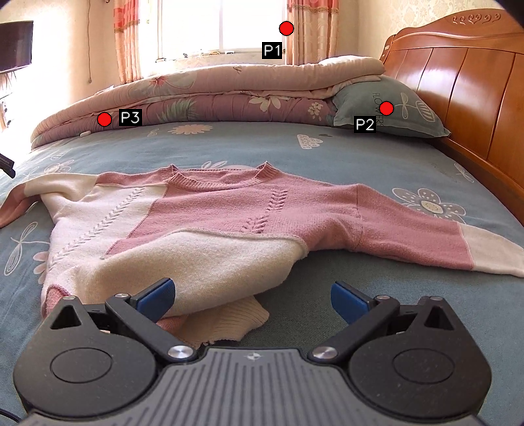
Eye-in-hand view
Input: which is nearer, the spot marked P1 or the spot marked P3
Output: The spot marked P3, it seems.
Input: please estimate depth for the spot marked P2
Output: Estimated at 64.5 cm.
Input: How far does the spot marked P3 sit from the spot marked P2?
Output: The distance is about 113.4 cm.
